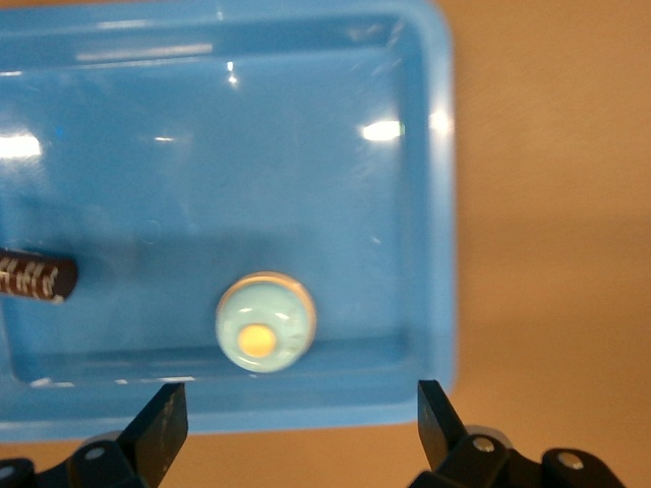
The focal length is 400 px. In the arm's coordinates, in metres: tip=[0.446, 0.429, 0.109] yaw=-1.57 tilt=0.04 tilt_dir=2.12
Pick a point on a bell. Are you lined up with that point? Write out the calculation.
Bell: at (265, 323)
Spot straight below the gripper: (315, 317)
Error right in the picture: about -0.027 m
Error up in the picture: about 0.004 m
Picture right, in the arm's axes = (cos(yaw), sin(yaw)) = (cos(-1.57), sin(-1.57)) = (0.001, -1.000)
Picture up, in the arm's axes = (-sin(yaw), cos(yaw)) = (1.000, 0.001)
Move = error right * picture right + error up * picture up = -0.027 * (0.001, -1.000) + 0.004 * (1.000, 0.001) = (0.004, 0.027) m
Target = tip + move = (0.446, 0.429) + (0.004, 0.027) = (0.450, 0.456) m
Length of the move = sqrt(0.004^2 + 0.027^2) = 0.027 m
Lined up (within 0.02 m)? 0.027 >= 0.02, so no
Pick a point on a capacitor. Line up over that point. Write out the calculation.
Capacitor: at (36, 278)
Spot straight below the gripper: (315, 317)
Error right in the picture: about -0.177 m
Error up in the picture: about 0.029 m
Picture right, in the arm's axes = (cos(yaw), sin(yaw)) = (cos(-1.57), sin(-1.57)) = (0.001, -1.000)
Picture up, in the arm's axes = (-sin(yaw), cos(yaw)) = (1.000, 0.001)
Move = error right * picture right + error up * picture up = -0.177 * (0.001, -1.000) + 0.029 * (1.000, 0.001) = (0.029, 0.177) m
Target = tip + move = (0.446, 0.429) + (0.029, 0.177) = (0.475, 0.606) m
Length of the move = sqrt(0.029^2 + 0.177^2) = 0.179 m
Lined up to begin with (within 0.02 m)? 0.179 >= 0.02, so no
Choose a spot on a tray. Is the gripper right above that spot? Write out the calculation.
Tray: at (427, 183)
Spot straight below the gripper: (315, 317)
Error right in the picture: about 0.069 m
Error up in the picture: about 0.086 m
Picture right, in the arm's axes = (cos(yaw), sin(yaw)) = (cos(-1.57), sin(-1.57)) = (0.001, -1.000)
Picture up, in the arm's axes = (-sin(yaw), cos(yaw)) = (1.000, 0.001)
Move = error right * picture right + error up * picture up = 0.069 * (0.001, -1.000) + 0.086 * (1.000, 0.001) = (0.086, -0.069) m
Target = tip + move = (0.446, 0.429) + (0.086, -0.069) = (0.532, 0.360) m
Length of the move = sqrt(0.086^2 + (-0.069)^2) = 0.110 m
Lined up (within 0.02 m)? 0.110 >= 0.02, so no
